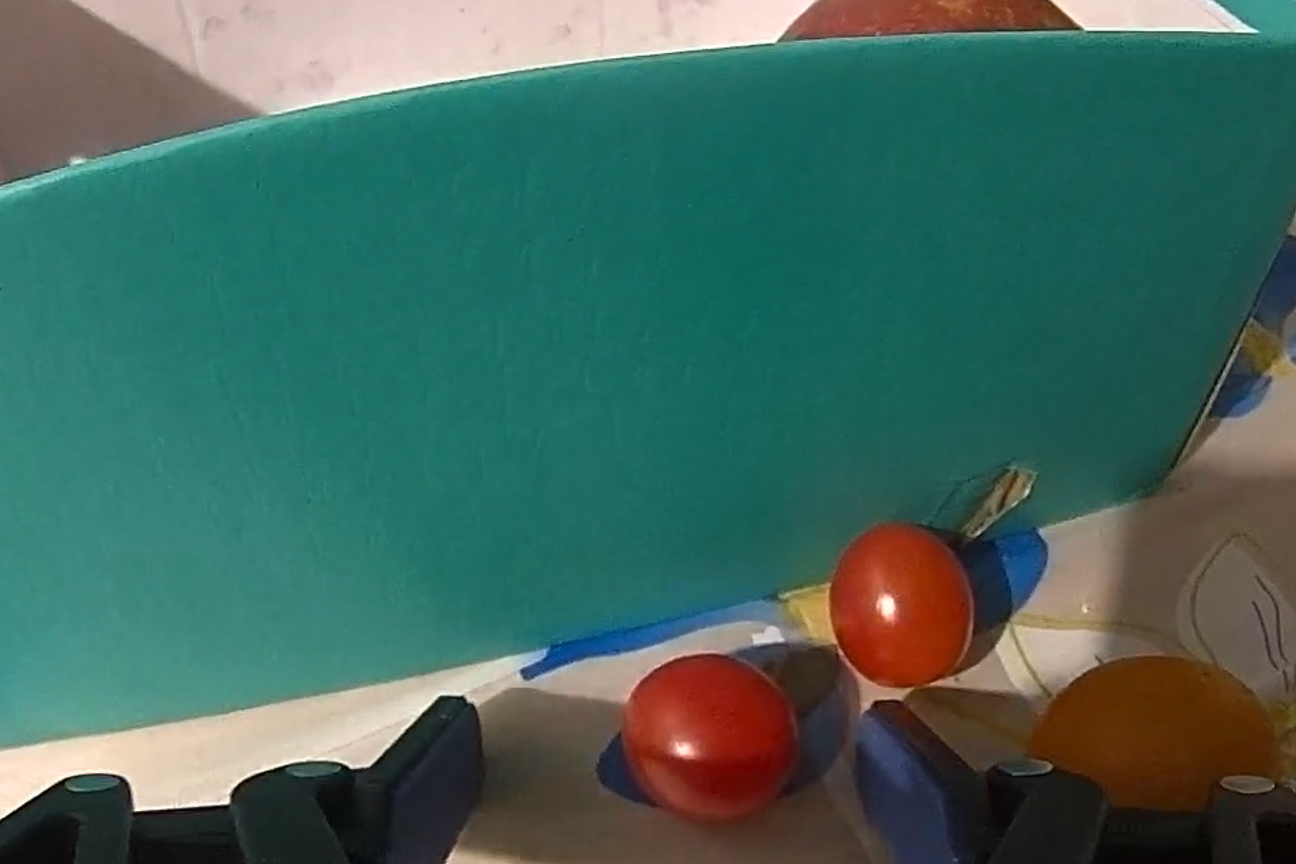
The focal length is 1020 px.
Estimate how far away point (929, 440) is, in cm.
15.9
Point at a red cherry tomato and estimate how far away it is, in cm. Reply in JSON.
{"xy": [713, 734], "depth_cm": 14.7}
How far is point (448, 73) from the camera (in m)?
0.296
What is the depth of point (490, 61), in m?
0.296
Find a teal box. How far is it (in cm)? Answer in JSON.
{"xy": [313, 244], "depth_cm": 10.0}
